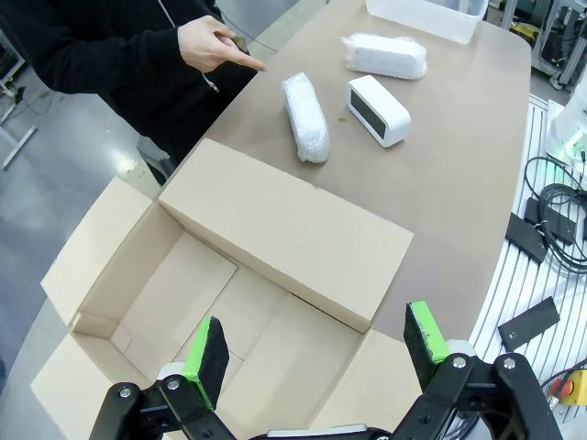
Prompt: Please verify whether the lens is less than 270 mm from the clocks at x=378, y=109.
Response: No

Prompt: Please report the distance between the lens and the cardboard box at x=230, y=303.
Response: 492 mm

Prompt: Estimate the real-world distance between point x=407, y=216 and point x=484, y=268.
Response: 153 mm

Prompt: distance from camera to point x=179, y=205?
Response: 454 mm

